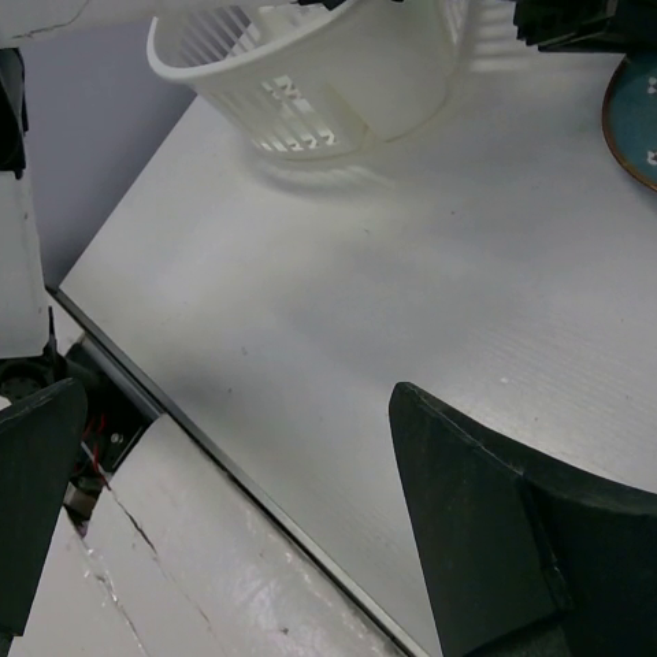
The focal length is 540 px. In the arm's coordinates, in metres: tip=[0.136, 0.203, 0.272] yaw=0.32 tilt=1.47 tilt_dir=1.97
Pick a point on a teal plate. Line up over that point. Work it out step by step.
Teal plate: at (643, 96)
Spot straight below the gripper: (491, 542)
Error right in the image ≈ 0.169 m
Error up in the image ≈ 0.269 m
Image right, in the arm's axes = (cos(yaw), sin(yaw)) = (cos(0.32), sin(0.32)) = (0.949, 0.315)
Image up, in the arm's axes = (-sin(yaw), cos(yaw)) = (-0.315, 0.949)
Move = error right × image right + error up × image up = 0.169 × (0.949, 0.315) + 0.269 × (-0.315, 0.949) = (0.076, 0.309) m
Goal = tip + move = (0.136, 0.203) + (0.076, 0.309) = (0.212, 0.512) m
Length of the move = √(0.076² + 0.309²) = 0.318 m
Lined up before moving (within 0.02 m)? 0.318 ≥ 0.02, so no
